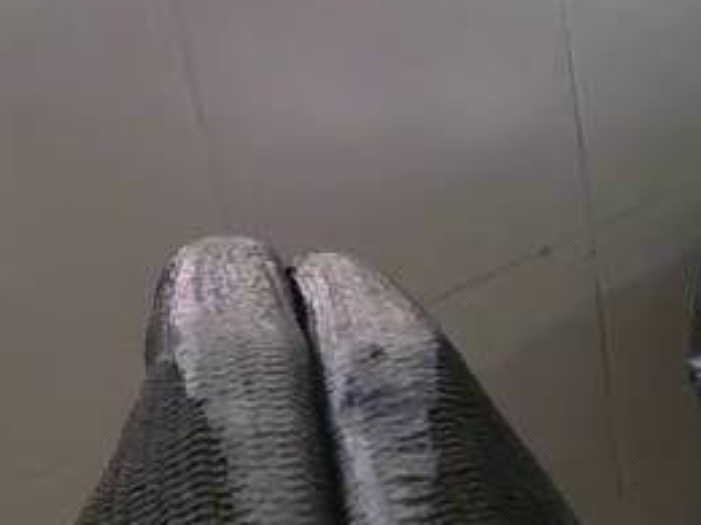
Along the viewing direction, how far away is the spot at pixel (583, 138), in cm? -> Depth: 53.0 centimeters.
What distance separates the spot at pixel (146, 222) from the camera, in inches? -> Somewhere near 16.3 inches.
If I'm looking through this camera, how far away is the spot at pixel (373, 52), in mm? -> Depth: 453 millimeters.
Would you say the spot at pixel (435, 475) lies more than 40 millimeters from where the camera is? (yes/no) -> Yes.
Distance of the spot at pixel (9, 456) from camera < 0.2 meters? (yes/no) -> No.
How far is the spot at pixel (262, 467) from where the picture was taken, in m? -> Looks like 0.065 meters.
